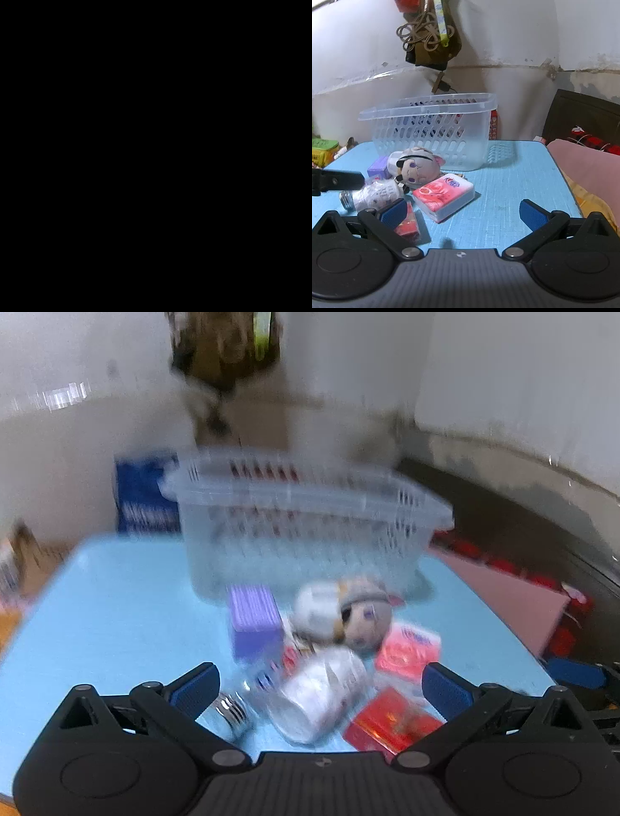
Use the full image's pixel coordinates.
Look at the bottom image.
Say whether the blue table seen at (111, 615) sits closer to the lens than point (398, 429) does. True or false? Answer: True.
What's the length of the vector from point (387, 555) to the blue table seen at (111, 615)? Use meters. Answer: 0.284
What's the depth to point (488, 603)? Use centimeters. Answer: 77.1
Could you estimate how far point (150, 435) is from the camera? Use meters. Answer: 0.814
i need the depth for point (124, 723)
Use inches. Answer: 3.1
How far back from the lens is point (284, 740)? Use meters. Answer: 0.184
